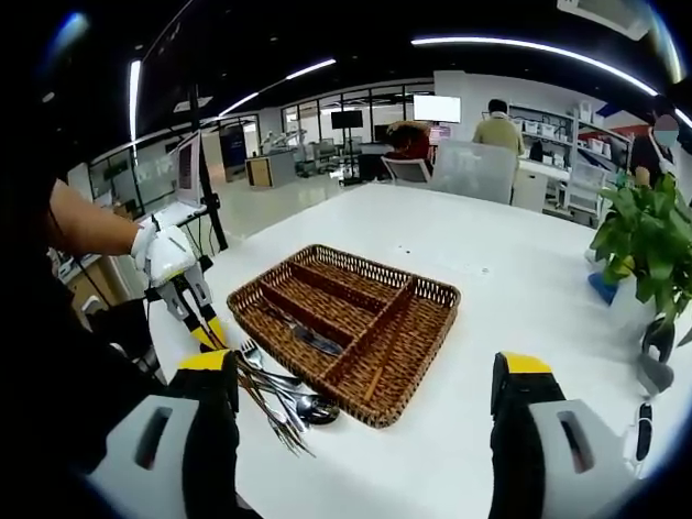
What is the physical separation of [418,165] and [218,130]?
5873 millimetres

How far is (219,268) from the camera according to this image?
600 millimetres

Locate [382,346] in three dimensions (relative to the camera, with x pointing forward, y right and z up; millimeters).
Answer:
(337, 54, -135)

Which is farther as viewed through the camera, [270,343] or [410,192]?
[410,192]

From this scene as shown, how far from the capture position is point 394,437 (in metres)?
0.213

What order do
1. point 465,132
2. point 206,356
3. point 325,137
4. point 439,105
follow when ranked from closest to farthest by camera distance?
1. point 206,356
2. point 439,105
3. point 465,132
4. point 325,137

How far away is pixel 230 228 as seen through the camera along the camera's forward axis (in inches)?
120.47

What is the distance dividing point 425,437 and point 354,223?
2.212ft

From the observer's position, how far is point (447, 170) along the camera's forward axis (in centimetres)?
110.2

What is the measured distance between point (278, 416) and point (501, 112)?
2.520 metres

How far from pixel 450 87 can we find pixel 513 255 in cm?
515.2

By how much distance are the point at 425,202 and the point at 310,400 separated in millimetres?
926

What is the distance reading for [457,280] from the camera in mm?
473

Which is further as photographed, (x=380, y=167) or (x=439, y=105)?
(x=380, y=167)

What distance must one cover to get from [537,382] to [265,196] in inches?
188.85

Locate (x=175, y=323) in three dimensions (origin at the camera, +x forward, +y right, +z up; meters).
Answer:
(0.406, -0.388, -0.147)

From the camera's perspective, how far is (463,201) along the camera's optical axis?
0.987 metres

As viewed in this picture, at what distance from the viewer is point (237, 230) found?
9.686ft

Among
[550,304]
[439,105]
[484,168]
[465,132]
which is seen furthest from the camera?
[465,132]

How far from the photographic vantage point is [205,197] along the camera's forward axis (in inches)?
29.17

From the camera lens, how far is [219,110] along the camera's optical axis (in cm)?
479.8

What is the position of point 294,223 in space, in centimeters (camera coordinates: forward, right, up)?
(83.2, -19.1, 13.0)

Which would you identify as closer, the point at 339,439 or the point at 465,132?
the point at 339,439
